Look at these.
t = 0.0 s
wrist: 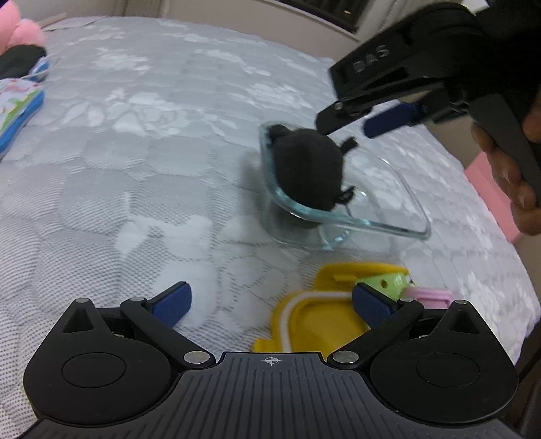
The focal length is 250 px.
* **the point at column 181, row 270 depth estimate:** 16.8 centimeters.
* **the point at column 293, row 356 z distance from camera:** 6.3 centimeters.
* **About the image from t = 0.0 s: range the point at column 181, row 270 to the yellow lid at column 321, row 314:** 10.9 centimeters.
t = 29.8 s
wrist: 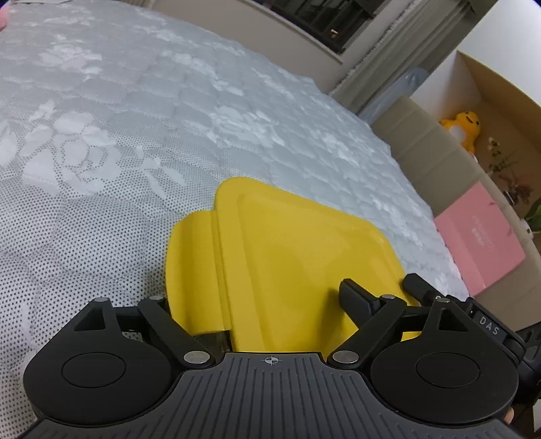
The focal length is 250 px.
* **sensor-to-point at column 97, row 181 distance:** 17.2 centimeters.
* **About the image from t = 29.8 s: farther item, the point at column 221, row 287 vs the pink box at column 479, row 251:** The pink box at column 479, row 251.
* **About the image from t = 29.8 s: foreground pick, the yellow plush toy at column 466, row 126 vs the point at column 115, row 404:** The point at column 115, row 404.
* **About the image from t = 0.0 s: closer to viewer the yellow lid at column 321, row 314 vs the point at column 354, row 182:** The yellow lid at column 321, row 314.
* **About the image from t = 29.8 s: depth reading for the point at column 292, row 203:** 19.0 centimeters.
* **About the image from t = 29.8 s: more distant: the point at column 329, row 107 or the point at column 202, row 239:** The point at column 329, row 107.
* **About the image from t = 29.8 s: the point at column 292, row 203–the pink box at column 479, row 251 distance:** 86.2 centimeters.
